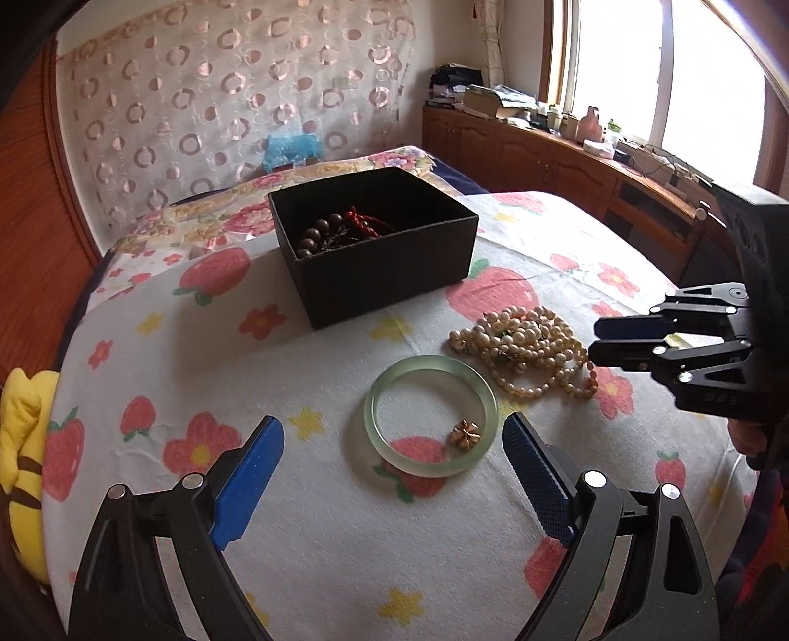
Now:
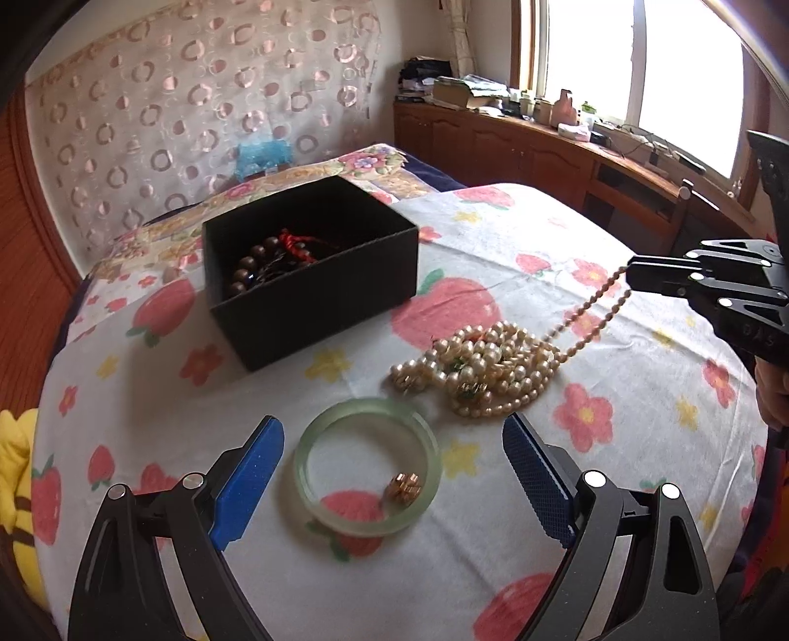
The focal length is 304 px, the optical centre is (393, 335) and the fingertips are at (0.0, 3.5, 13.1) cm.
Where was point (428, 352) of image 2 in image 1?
[482, 322]
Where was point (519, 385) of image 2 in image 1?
[554, 360]
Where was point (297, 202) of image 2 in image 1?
[357, 186]
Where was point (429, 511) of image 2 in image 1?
[486, 457]
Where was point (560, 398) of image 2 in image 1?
[590, 373]
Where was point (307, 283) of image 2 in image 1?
[373, 254]
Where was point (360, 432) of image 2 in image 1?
[424, 385]
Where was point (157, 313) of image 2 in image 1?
[207, 276]
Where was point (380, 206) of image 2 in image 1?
[442, 196]
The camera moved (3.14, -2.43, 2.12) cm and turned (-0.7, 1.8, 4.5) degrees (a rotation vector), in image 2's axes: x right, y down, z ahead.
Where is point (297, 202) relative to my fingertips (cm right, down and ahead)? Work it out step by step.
Same point in image 1: (357, 186)
Lens distortion: too large to triangulate
Depth ≈ 23.3 cm
Right of the camera ≈ -8.3 cm
Down from the camera ≈ -11.4 cm
Offset = (right, down, depth) - fingertips = (-8.3, -11.4, 23.3) - (0.0, 3.5, 13.1) = (-8.3, -14.9, 10.2) cm
Between the fingers? no
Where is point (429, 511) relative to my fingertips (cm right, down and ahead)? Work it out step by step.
Same point in image 1: (486, 457)
Lens distortion: too large to triangulate
Depth ≈ 12.2 cm
Right of the camera ≈ 1.6 cm
Down from the camera ≈ 8.1 cm
Offset = (right, down, depth) - fingertips = (1.6, 8.1, 12.2) - (0.0, 3.5, 13.1) = (1.6, 4.6, -0.9) cm
Between the fingers? no
